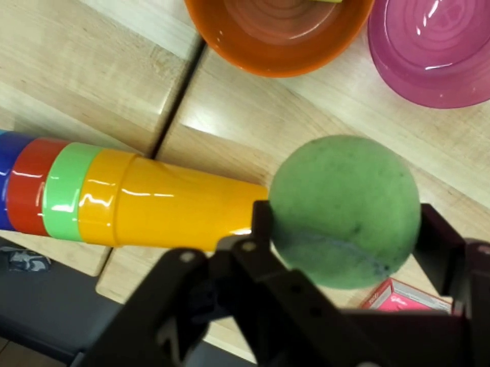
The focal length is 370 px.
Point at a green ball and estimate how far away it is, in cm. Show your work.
Position in the image: (345, 202)
Edges: (337, 134), (353, 289)
Apparent span = sqrt((353 - 337)^2 + (289 - 134)^2) = 156 px
Actual span: about 5.8 cm
Depth = focal length * actual span / apparent span = 370 * 5.8 / 156 = 13.8 cm
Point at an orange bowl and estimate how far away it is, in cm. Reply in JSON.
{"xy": [282, 55], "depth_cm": 26.8}
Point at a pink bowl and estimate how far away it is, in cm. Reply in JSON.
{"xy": [445, 87], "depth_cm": 27.6}
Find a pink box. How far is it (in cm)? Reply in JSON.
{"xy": [404, 302], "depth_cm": 39.4}
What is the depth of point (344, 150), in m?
0.135
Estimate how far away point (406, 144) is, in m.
0.332
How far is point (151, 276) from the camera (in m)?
0.103
